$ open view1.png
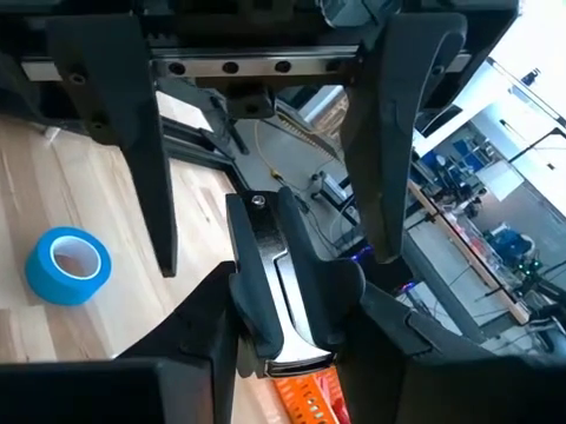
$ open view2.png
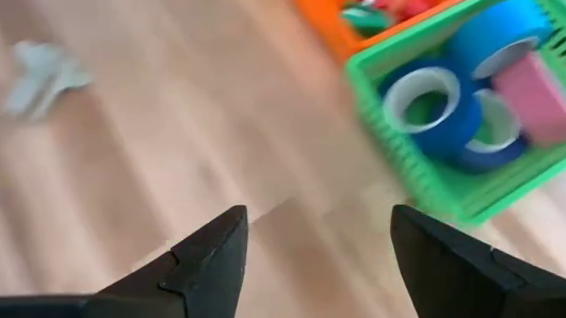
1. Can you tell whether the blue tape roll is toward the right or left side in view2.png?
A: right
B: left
A
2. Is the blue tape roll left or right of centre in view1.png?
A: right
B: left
B
